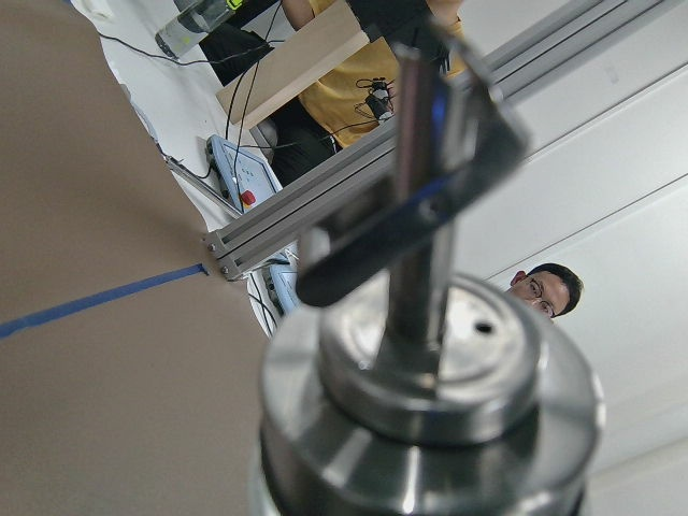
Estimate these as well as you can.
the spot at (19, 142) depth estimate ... 45 cm.
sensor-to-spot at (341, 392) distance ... 13 cm.
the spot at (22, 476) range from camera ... 31 cm.
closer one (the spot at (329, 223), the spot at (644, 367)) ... The spot at (329, 223).
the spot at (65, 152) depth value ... 49 cm.
